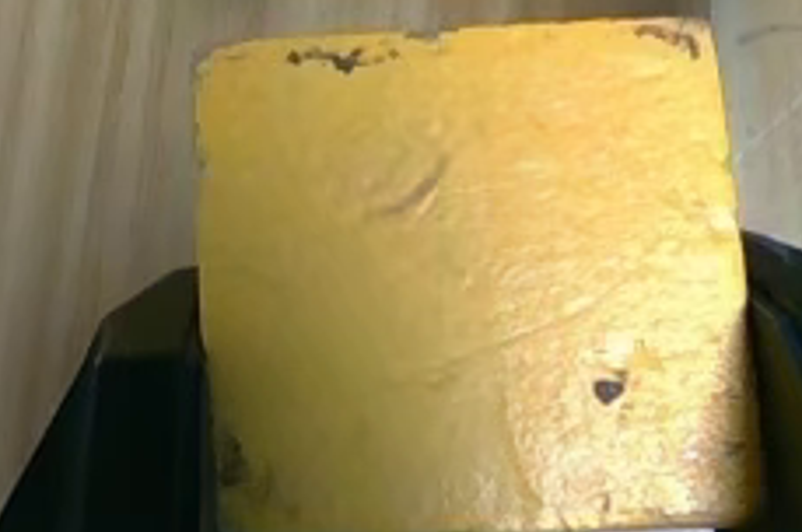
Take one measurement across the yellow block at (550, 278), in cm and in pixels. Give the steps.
Actual size ≈ 4.3 cm
Edge pixels: (200, 301), (739, 266)
Size in pixels = √((739 − 200)² + (301 − 266)²) = 540 px
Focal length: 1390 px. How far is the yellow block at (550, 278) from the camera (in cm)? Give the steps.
Depth = focal length × actual size ÷ size in pixels = 1390 × 4.3 ÷ 540 = 11.1 cm
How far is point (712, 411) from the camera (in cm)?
10.6
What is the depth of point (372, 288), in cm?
11.1
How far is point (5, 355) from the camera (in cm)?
23.9
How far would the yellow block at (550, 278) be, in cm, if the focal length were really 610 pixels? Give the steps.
Depth = focal length × actual size ÷ size in pixels = 610 × 4.3 ÷ 540 = 4.9 cm
